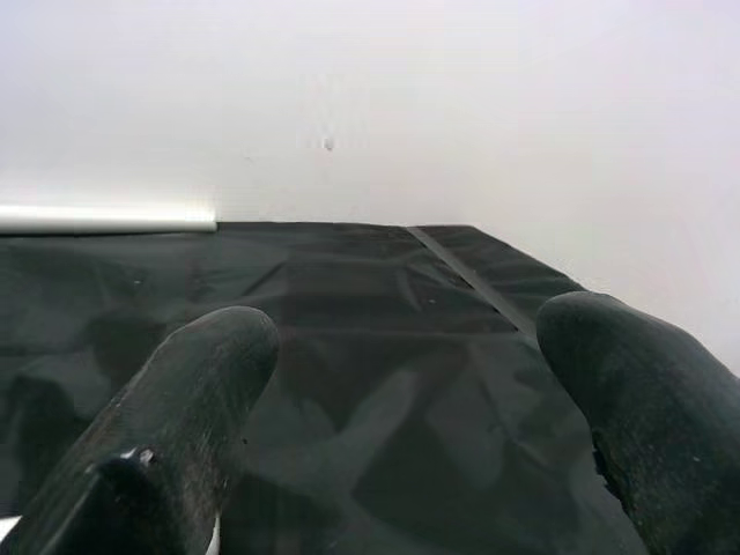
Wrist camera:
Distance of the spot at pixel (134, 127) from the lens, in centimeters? 55.6 cm
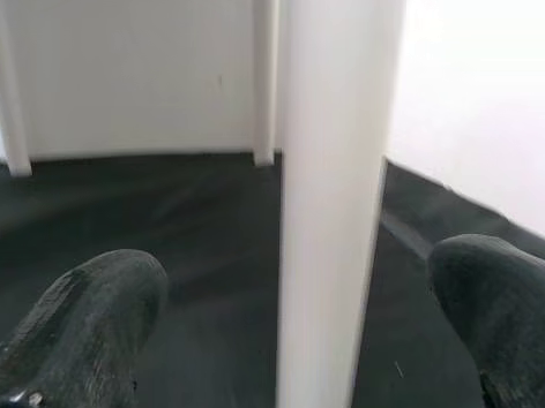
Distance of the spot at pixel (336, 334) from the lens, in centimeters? 15.9 cm
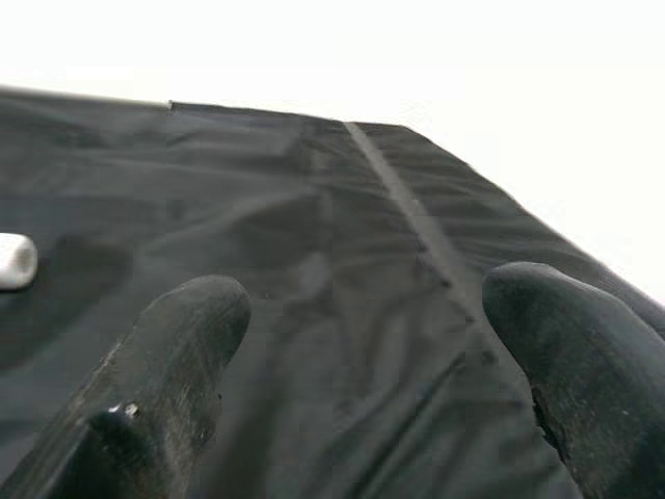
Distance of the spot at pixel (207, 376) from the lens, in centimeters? 7.6 cm
